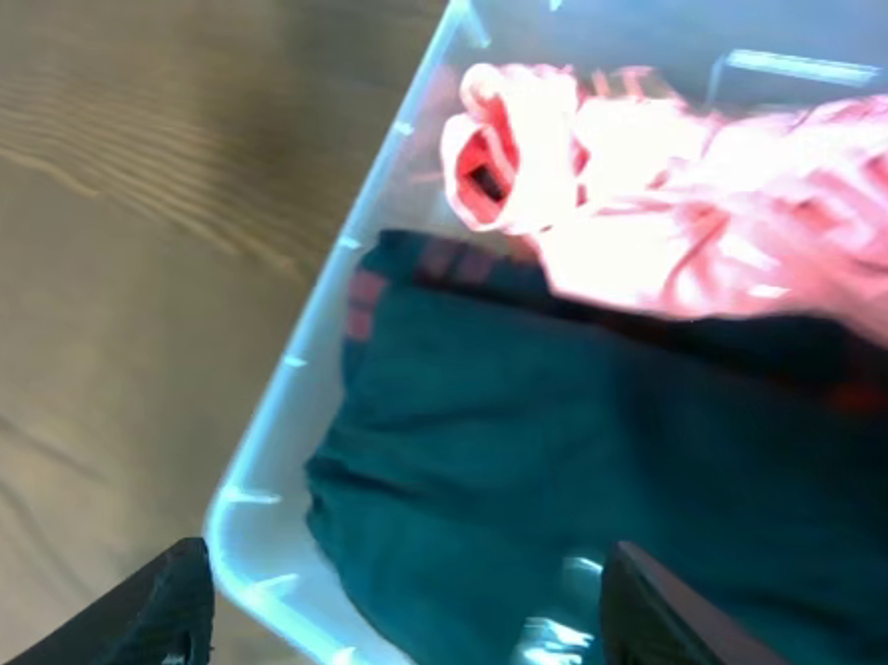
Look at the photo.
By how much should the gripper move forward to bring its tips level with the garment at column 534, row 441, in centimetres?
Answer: 10.4 cm
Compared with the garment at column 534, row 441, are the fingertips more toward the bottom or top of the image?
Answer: bottom
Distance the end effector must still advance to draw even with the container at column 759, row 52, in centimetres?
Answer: 18.9 cm
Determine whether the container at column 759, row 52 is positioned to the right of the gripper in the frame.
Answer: yes
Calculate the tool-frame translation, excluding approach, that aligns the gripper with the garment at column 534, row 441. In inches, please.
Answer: 1.6 in right and 1.5 in down
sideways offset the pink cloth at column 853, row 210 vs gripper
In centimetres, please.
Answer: 13.0 cm right
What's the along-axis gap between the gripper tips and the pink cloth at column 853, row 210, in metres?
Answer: 0.118 m
